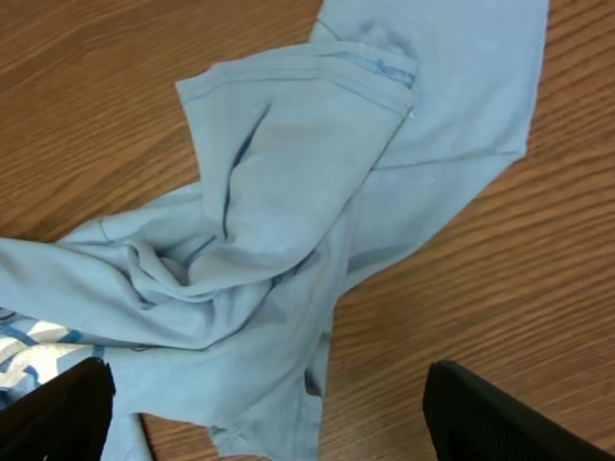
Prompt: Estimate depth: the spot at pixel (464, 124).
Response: 0.28 m from the camera.

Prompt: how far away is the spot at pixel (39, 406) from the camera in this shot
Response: That's 0.06 m.

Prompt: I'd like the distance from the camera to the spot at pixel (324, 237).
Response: The camera is 0.28 m from the spot at pixel (324, 237).

